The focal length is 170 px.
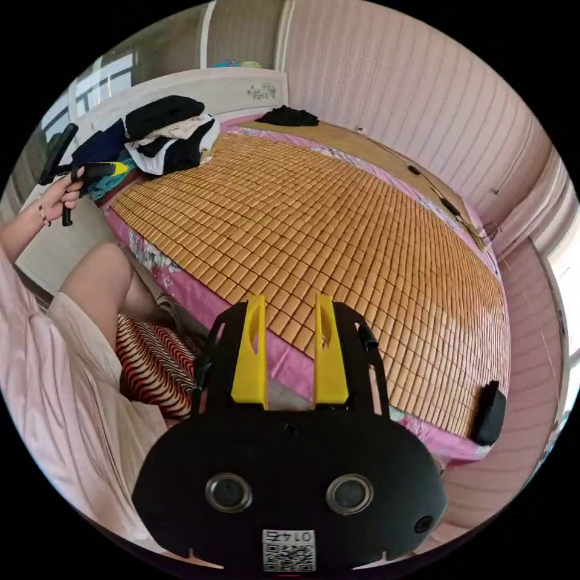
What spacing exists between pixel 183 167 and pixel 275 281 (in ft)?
2.172

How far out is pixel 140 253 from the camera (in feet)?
1.182

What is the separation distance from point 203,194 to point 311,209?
0.350 m

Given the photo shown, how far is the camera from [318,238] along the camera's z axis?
416mm

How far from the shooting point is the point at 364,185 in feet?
1.938

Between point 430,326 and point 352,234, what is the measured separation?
32.9 cm

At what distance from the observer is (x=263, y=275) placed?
1.151 ft

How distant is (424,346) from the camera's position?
324 millimetres

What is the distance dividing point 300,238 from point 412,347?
376 millimetres

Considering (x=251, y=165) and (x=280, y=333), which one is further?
(x=251, y=165)

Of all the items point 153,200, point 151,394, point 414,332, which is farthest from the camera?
point 153,200

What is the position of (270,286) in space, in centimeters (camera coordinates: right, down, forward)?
(-4.2, -1.7, 34.1)

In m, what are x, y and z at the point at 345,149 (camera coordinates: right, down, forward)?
(0.341, -0.914, 0.803)

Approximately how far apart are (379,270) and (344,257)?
3.81 inches

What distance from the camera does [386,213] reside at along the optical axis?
1.718 ft

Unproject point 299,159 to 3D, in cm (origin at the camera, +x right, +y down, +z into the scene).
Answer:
(3.8, -61.8, 62.9)

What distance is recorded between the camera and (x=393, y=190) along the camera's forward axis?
63.3cm

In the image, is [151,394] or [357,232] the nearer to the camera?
[151,394]

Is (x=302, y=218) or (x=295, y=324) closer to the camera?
(x=295, y=324)

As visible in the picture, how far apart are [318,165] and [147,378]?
0.913m

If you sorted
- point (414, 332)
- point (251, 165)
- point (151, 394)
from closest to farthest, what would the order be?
point (151, 394) → point (414, 332) → point (251, 165)

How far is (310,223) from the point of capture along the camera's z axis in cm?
44.0

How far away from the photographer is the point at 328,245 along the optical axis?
41.0 centimetres
